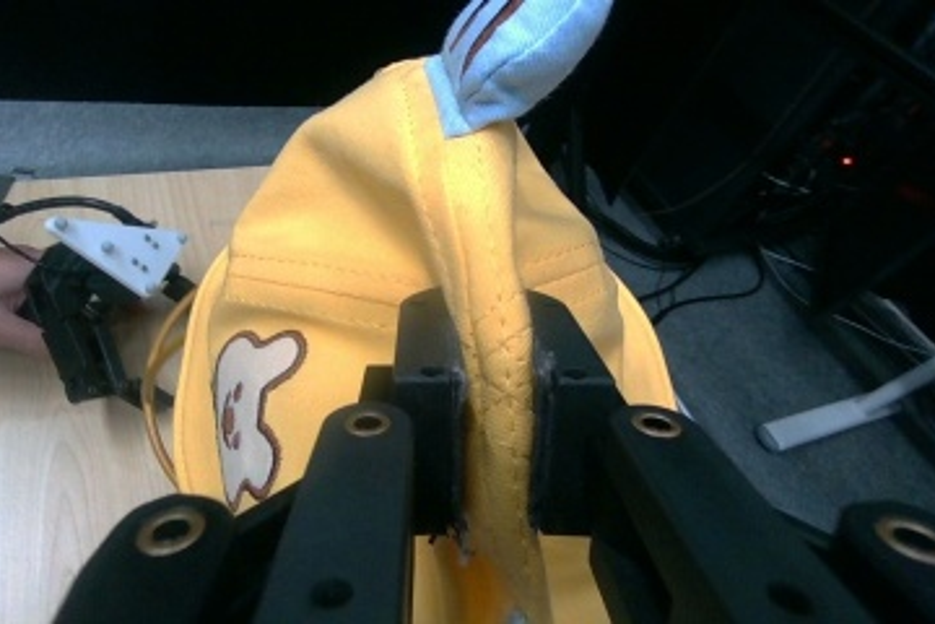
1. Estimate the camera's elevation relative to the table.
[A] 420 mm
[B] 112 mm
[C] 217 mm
[A]
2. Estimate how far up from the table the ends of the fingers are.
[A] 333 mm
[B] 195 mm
[A]
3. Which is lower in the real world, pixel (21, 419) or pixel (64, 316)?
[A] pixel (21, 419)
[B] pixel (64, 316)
[A]
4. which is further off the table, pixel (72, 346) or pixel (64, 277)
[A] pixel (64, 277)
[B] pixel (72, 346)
[A]
